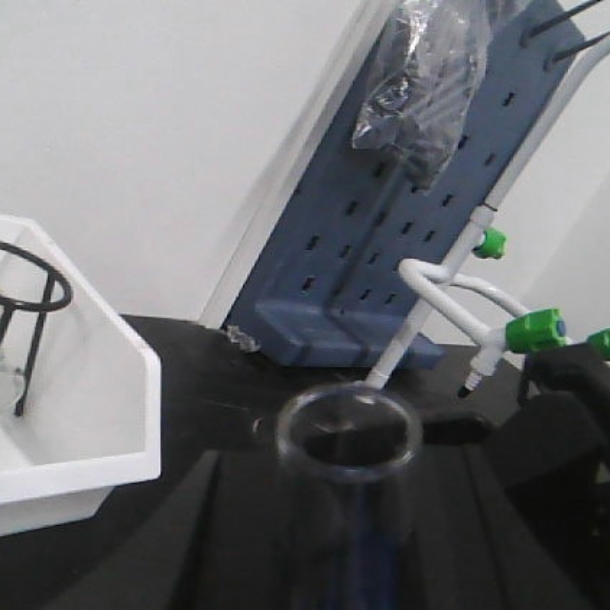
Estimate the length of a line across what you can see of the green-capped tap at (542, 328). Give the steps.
Real size ~ 5.5 cm
Opposite edges: (506, 337), (564, 324)
Apparent size = sqrt((564 - 506)**2 + (337 - 324)**2) = 59 px
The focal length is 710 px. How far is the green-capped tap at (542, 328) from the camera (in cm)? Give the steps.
Depth = focal length * real size / apparent size = 710 * 5.5 / 59 = 66.2 cm
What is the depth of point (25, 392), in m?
0.51
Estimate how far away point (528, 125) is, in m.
1.04
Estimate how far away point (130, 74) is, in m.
0.61
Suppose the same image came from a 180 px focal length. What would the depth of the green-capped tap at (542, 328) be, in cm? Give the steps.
Depth = focal length * real size / apparent size = 180 * 5.5 / 59 = 16.8 cm
